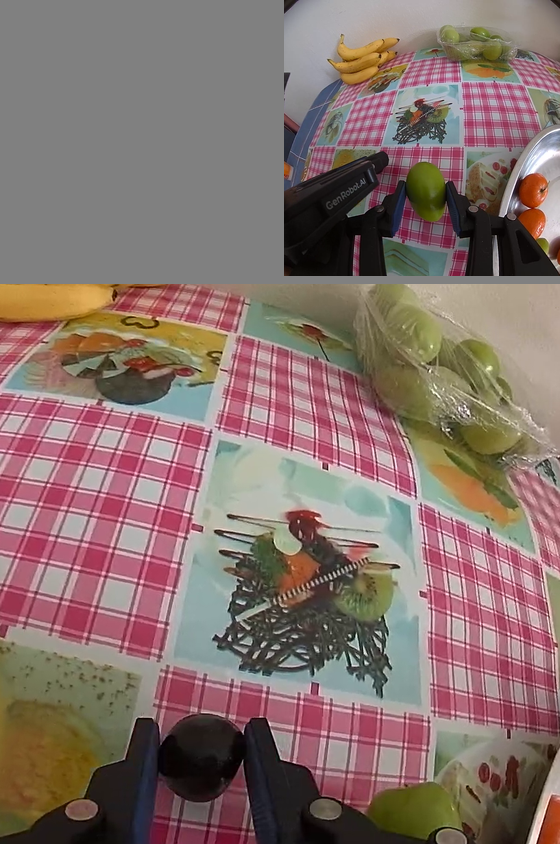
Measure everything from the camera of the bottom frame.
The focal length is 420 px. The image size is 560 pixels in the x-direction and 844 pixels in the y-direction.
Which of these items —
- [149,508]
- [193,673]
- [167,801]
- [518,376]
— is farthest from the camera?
[518,376]

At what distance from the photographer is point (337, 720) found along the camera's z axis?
0.160m

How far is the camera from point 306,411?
0.248 m

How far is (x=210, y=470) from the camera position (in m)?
0.197

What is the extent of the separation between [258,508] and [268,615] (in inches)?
2.09

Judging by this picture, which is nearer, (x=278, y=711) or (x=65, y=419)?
(x=278, y=711)

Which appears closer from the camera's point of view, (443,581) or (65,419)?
(65,419)

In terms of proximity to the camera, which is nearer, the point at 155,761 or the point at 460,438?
the point at 155,761

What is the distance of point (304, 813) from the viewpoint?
0.074 meters

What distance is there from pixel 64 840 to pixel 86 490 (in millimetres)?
147

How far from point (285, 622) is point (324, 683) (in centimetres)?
3.0

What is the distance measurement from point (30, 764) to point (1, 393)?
192mm

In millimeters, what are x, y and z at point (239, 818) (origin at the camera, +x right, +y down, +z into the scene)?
(-11, 89, 128)

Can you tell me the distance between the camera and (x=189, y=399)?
0.714 ft

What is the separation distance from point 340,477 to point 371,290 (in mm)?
182

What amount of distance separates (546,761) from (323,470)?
0.214 m

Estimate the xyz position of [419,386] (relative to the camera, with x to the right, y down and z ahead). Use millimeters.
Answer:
(96, -119, 252)

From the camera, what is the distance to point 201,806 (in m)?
0.126

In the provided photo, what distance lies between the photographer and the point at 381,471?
243 mm

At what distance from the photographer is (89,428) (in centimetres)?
18.5

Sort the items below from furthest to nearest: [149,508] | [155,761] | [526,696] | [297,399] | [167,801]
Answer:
[297,399] > [526,696] > [149,508] > [167,801] > [155,761]

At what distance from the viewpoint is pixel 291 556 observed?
0.623 feet

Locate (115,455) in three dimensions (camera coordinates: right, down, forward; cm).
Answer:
(-7.5, -5.3, 18.2)
